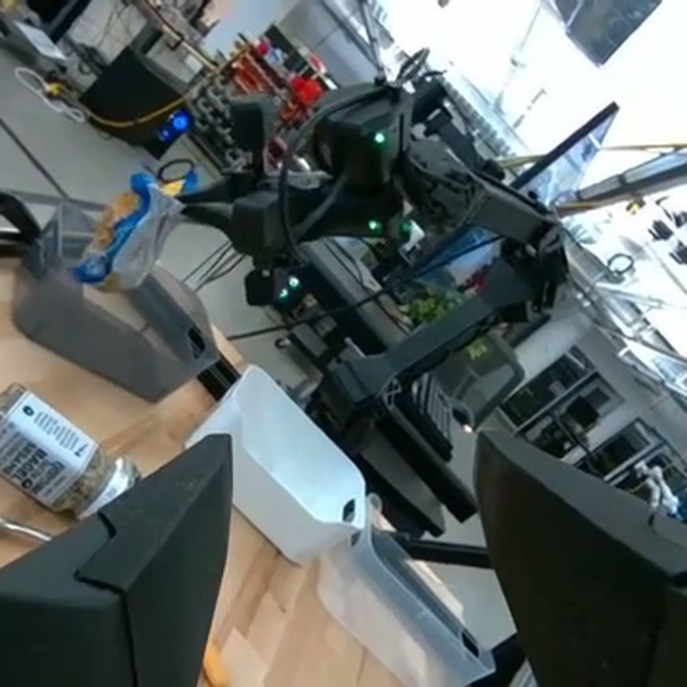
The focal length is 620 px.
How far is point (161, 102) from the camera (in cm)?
451.7
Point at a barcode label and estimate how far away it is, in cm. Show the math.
Position in the image: (35, 447)
Edge pixels: (1, 423), (75, 479)
Span in pixels = √((75 - 1)² + (479 - 423)²) = 93 px
True span ≈ 6.2 cm
Depth = focal length · true span / span in pixels = 620 · 6.2 / 93 = 41.3 cm
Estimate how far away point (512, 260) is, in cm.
72.3
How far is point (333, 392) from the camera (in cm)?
76.4
